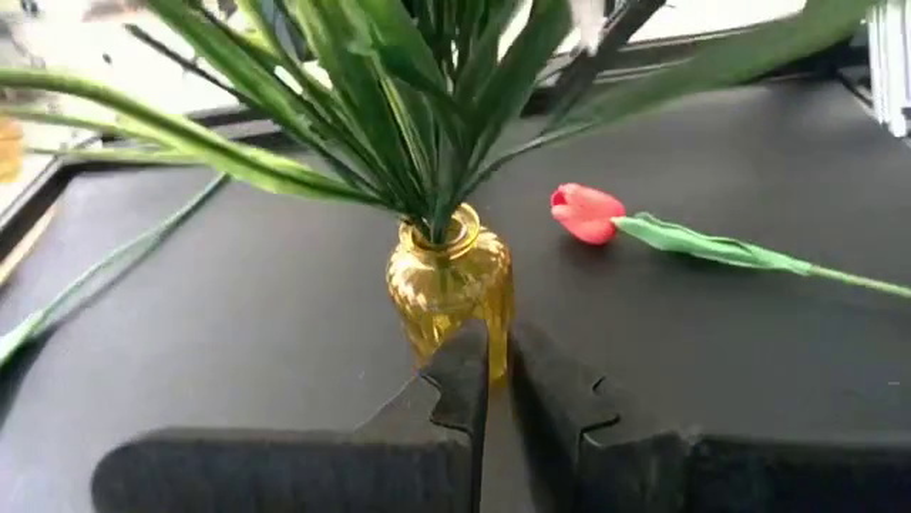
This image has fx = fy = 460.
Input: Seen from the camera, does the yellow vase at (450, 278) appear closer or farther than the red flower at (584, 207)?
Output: closer
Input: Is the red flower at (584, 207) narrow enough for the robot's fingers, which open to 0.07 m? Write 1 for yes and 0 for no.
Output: 1
